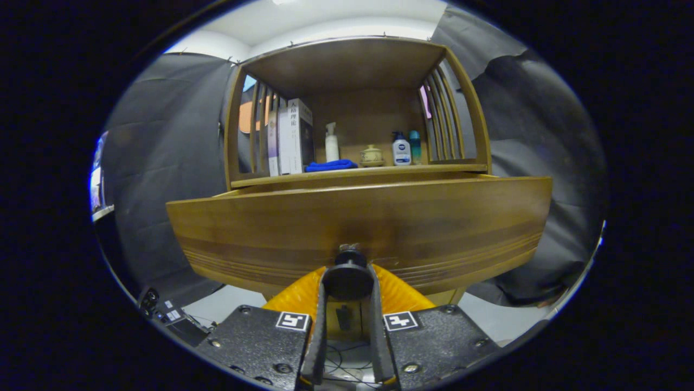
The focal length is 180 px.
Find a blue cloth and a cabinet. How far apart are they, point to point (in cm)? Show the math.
Blue cloth: pixel (330, 165), depth ≈ 48.8 cm
Cabinet: pixel (354, 102), depth ≈ 57.9 cm
Difference across the image ≈ 32.3 cm
Depth difference = 57.9 − 48.8 = 9.1 cm
Total distance = √(difference across the image² + depth difference²) = √(32.3² + 9.1²) = 33.6 cm
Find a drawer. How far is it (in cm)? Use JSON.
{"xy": [357, 227], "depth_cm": 13.5}
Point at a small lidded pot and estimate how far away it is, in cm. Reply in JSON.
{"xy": [372, 156], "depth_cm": 53.9}
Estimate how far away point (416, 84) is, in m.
0.490
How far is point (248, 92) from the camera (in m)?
0.916
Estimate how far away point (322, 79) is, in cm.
45.3
